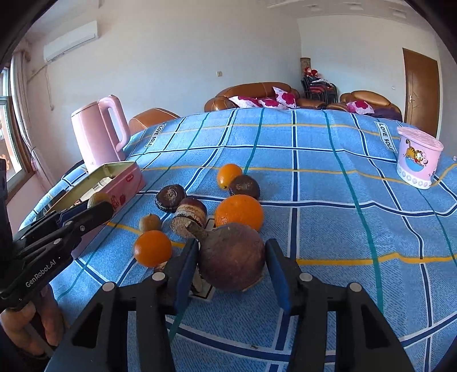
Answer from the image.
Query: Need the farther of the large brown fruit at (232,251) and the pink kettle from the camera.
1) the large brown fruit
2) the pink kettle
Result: 2
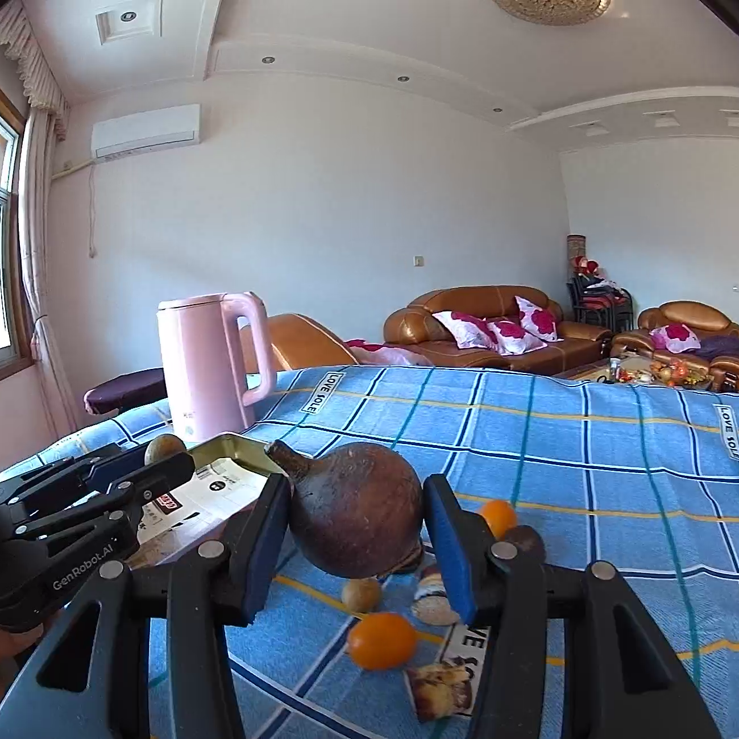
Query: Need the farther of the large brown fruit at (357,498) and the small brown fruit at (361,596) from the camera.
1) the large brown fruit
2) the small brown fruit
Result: 2
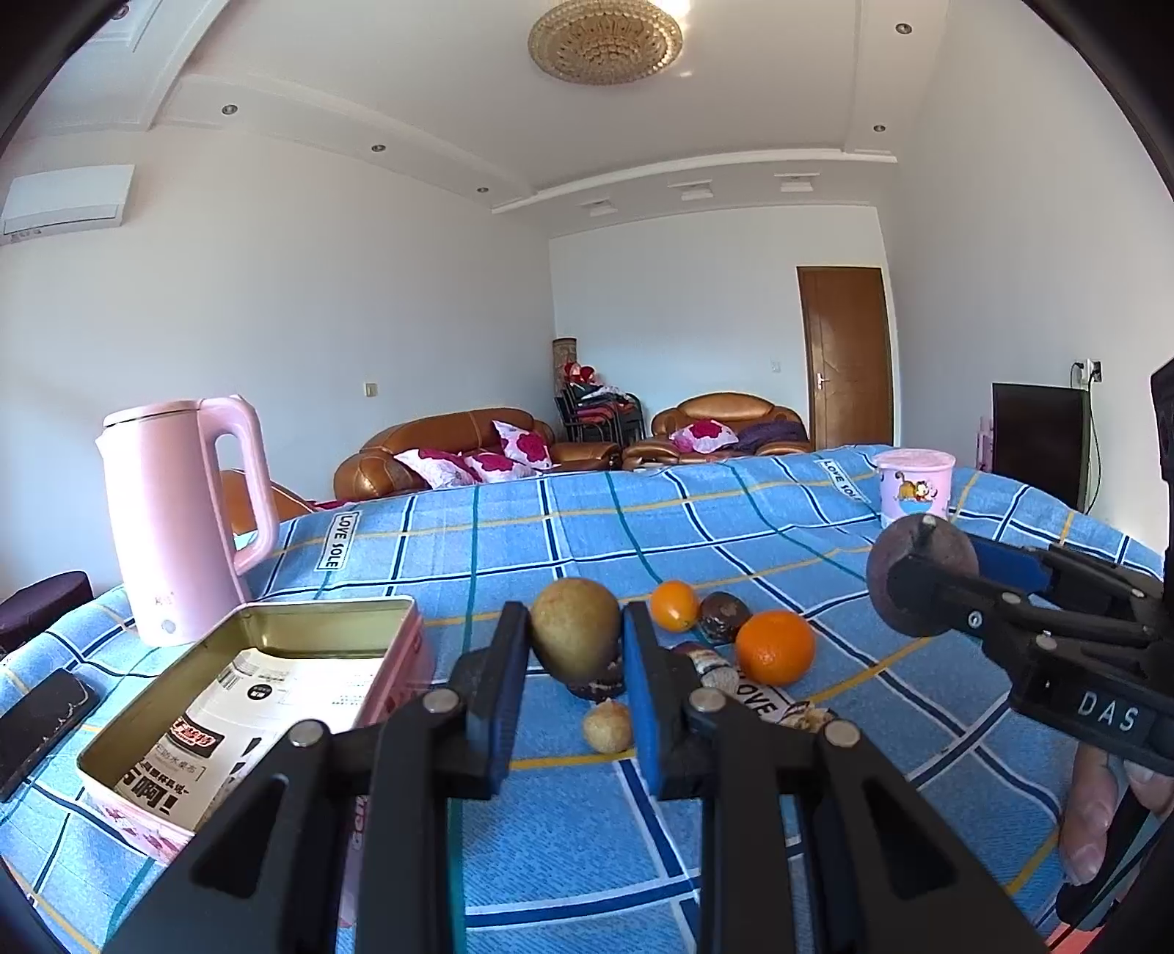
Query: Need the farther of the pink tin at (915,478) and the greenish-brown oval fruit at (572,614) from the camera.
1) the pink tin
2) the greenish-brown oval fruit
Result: 1
